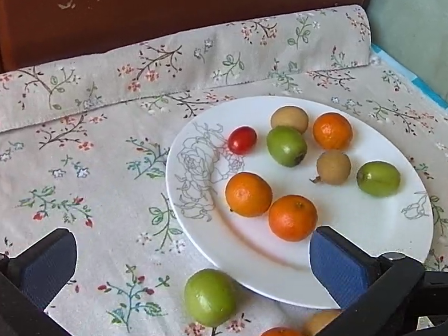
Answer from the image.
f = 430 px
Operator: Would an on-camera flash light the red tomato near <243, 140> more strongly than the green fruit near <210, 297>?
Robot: No
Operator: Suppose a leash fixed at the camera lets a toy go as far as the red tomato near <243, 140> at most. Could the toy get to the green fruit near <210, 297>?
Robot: Yes
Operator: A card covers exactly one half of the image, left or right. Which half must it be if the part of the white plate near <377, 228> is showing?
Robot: Left
